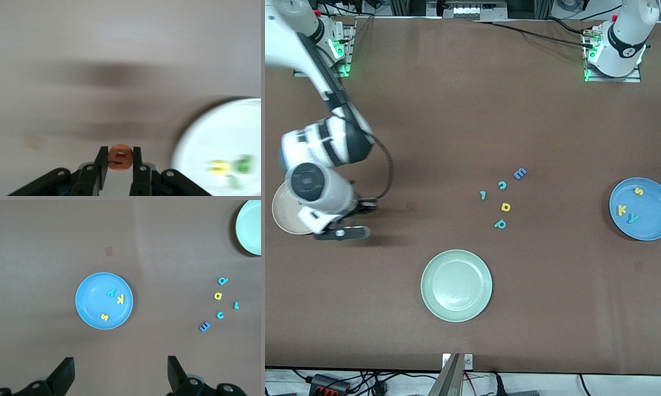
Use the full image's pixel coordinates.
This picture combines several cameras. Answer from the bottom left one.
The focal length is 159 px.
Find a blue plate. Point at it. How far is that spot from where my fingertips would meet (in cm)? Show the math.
Where the fingertips would meet: at (121, 359), depth ≈ 16.4 cm
Blue plate: at (91, 302), depth ≈ 56.2 cm
Ahead = object depth − fingertip depth = 56.2 − 16.4 = 39.8 cm
Right of the fingertips ≈ -13.1 cm
Down from the fingertips ≈ -5.2 cm
Straight-line distance = √(ahead² + right² + down²) = √(39.8² + (-13.1)² + (-5.2)²) = 42.2 cm
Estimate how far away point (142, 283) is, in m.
0.561
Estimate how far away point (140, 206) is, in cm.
52.9
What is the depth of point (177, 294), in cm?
56.7
